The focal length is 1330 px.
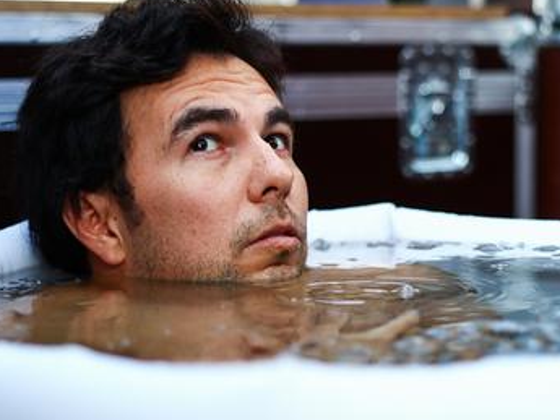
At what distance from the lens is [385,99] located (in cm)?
351

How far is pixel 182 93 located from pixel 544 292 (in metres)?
0.66

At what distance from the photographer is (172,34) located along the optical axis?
7.15ft

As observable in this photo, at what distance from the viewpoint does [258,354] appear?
1.57 meters

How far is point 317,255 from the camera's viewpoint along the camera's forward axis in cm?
252

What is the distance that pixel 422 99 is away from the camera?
357 centimetres

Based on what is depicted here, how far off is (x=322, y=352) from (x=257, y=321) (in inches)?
10.1

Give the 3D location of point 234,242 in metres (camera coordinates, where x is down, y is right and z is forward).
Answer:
(0.05, -0.07, 2.06)

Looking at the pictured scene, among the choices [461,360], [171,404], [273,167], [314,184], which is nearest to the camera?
[171,404]

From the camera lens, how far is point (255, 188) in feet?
6.74

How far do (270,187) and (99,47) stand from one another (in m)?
0.42

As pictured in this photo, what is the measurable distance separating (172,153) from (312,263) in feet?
1.37

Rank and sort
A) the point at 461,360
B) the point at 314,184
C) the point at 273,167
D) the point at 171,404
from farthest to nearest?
the point at 314,184
the point at 273,167
the point at 461,360
the point at 171,404

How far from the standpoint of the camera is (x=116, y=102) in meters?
2.20

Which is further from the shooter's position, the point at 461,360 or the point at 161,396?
the point at 461,360

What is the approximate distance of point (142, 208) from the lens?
7.00 ft

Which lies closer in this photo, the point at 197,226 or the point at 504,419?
the point at 504,419

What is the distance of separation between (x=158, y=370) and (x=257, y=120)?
1000 mm

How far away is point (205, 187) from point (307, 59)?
1.32m

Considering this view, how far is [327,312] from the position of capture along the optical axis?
1864 mm

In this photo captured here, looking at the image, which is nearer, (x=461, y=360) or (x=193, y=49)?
(x=461, y=360)

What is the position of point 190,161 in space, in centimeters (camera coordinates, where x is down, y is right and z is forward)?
(-8, -14, 209)

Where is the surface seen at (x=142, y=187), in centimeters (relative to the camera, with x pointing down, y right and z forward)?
(-4, -22, 213)
